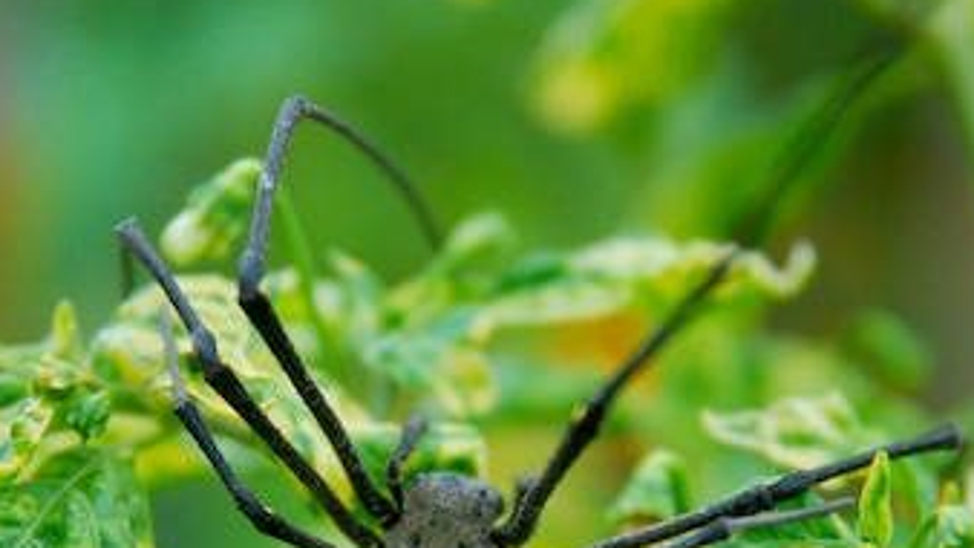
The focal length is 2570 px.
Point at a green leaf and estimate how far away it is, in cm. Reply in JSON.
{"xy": [551, 295], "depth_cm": 21.2}
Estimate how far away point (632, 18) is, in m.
0.268
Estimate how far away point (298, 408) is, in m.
0.191
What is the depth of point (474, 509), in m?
0.205
